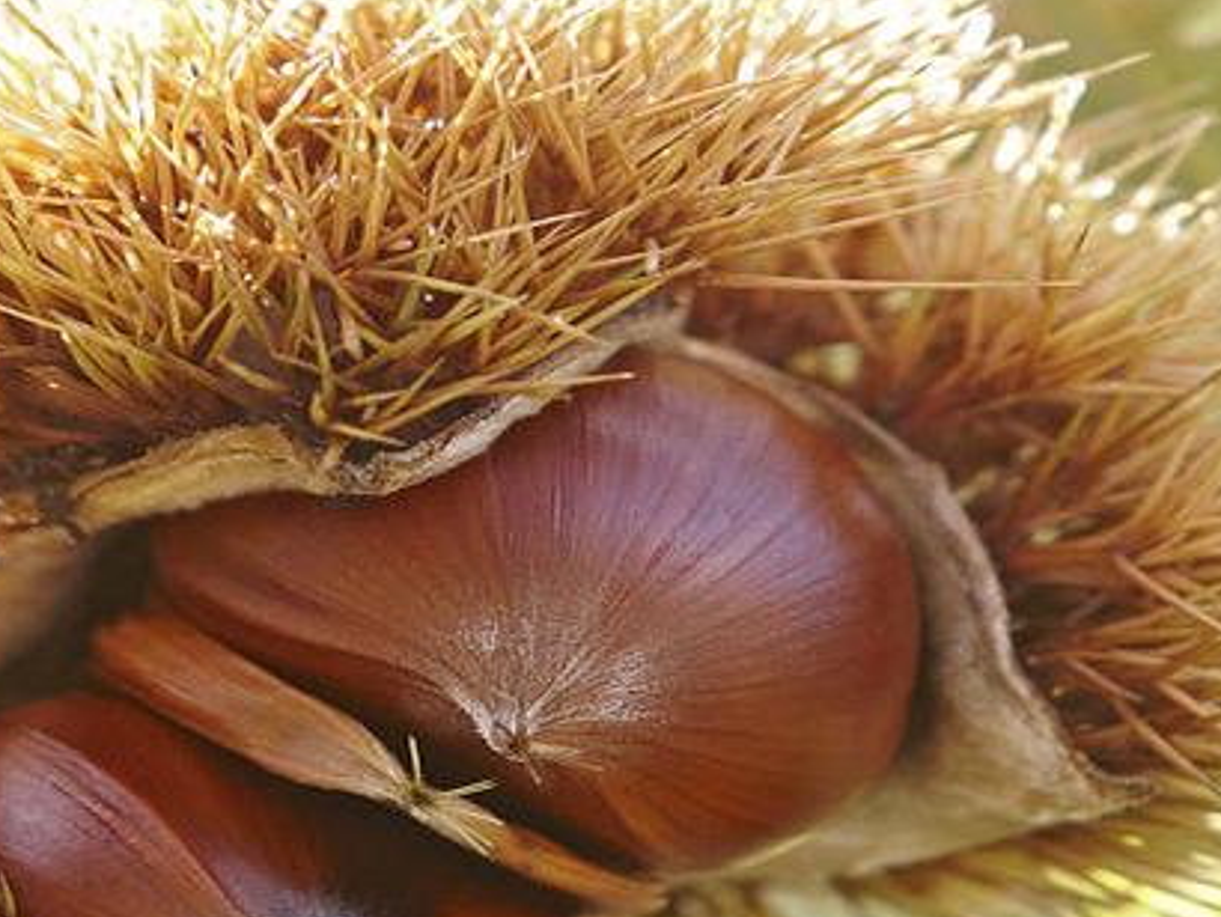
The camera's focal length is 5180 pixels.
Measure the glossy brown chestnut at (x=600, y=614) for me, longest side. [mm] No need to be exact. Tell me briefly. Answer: Estimated 29 mm.
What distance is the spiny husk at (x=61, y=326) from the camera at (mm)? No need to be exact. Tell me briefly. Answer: The depth is 192 mm.
